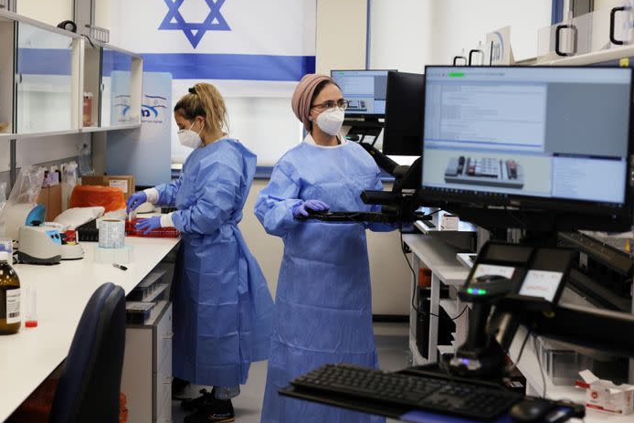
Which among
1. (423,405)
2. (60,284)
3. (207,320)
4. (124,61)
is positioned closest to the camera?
(423,405)

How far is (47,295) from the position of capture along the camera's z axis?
2696 mm

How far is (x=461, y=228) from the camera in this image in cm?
397

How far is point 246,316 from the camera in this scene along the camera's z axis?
148 inches

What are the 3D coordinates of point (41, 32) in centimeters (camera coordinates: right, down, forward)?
(-103, -67, 315)

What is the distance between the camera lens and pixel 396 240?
543cm

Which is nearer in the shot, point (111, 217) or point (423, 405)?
point (423, 405)

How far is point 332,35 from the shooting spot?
5.35 m

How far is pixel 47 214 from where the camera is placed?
13.4ft

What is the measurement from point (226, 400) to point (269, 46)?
8.35ft

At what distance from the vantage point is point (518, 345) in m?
2.19

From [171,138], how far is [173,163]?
0.36m

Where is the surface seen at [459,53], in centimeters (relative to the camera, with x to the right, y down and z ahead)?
(93, -103, 551)

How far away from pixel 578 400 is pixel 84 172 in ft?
12.0

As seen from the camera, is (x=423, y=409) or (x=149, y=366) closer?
(x=423, y=409)

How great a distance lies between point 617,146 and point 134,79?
3.70 m

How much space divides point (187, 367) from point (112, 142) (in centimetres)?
174

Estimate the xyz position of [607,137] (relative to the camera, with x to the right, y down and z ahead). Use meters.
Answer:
(0.58, -0.15, 1.69)

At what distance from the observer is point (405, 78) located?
243cm

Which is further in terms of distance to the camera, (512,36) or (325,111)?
(512,36)

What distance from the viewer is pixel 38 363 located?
2000 mm

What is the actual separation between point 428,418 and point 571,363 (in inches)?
33.8

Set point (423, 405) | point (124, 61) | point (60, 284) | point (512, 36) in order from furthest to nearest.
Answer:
point (512, 36), point (124, 61), point (60, 284), point (423, 405)
